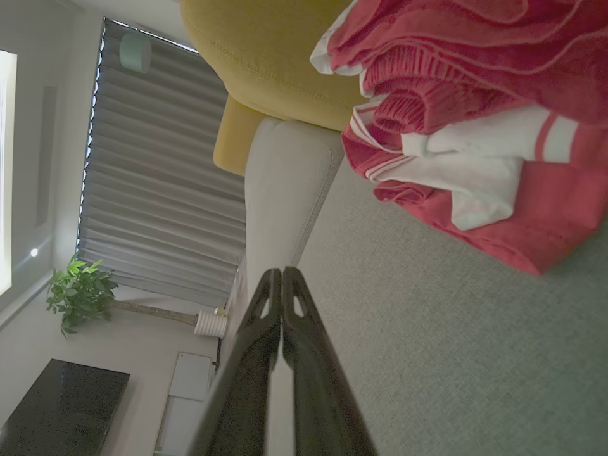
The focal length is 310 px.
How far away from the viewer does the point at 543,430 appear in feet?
0.41

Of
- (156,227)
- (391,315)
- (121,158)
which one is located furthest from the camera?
(156,227)

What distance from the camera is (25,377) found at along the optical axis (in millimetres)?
2400

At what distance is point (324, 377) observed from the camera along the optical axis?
0.202 feet

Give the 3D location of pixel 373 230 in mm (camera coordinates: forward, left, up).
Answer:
(280, -60, -3)

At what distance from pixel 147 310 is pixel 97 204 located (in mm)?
1465

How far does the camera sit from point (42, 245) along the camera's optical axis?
341.8cm

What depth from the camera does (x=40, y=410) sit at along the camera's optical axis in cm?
215.5

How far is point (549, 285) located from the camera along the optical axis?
0.461 ft

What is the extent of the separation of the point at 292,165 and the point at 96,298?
3.52 m

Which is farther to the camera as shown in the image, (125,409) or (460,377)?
(125,409)

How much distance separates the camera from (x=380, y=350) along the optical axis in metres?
0.22

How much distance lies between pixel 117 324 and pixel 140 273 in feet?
2.87

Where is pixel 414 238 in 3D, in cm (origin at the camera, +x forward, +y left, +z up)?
(22.6, -7.7, -0.8)

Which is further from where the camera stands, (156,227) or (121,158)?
(156,227)

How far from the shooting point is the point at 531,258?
0.13 m

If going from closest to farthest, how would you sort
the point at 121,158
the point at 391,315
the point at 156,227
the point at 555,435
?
the point at 555,435
the point at 391,315
the point at 121,158
the point at 156,227

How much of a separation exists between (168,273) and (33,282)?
1555mm

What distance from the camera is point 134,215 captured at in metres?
3.81

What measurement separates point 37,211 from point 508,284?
4337mm

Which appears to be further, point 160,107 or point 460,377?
point 160,107

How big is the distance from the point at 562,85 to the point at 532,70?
0.01 m

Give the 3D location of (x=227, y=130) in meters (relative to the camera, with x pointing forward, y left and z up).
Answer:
(2.771, 0.675, 0.861)
